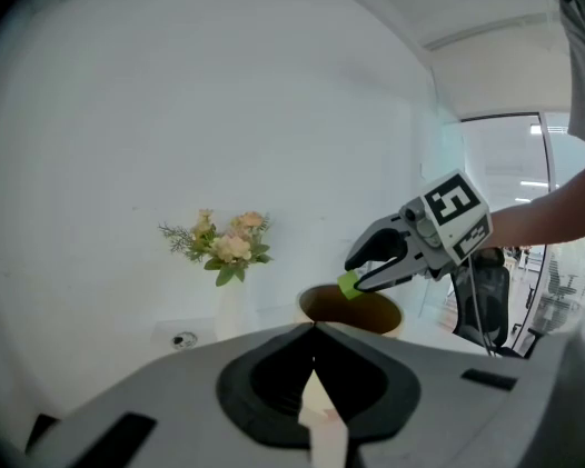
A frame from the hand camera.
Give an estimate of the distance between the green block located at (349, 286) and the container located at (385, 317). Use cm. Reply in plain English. I'd say 12.2 cm.
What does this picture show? It shows a marked gripper holding a small green object above a round container, with a vase of flowers nearby against a white wall.
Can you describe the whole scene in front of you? A hand-held gripper with black-and-white square markers reaches in from the right, holding a small green object over a round container. To the left, a bunch of pale flowers stands in a white vase against a white wall. On the right there is a person's arm, a dark office chair and a glass partition with a room behind it.
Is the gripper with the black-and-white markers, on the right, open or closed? Closed on a green object.
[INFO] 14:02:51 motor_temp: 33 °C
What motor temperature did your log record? The log recorded a motor temperature of 33 °C.
